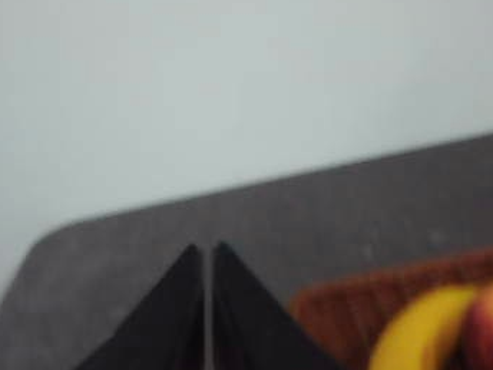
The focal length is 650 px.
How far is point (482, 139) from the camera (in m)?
0.799
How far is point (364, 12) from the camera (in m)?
0.760
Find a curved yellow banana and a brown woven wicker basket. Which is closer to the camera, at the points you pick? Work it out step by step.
Curved yellow banana: pixel (416, 343), depth ≈ 42.0 cm
Brown woven wicker basket: pixel (346, 313), depth ≈ 47.9 cm
Compare the depths: 42.0 < 47.9
Closer: curved yellow banana
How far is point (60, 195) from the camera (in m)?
0.827
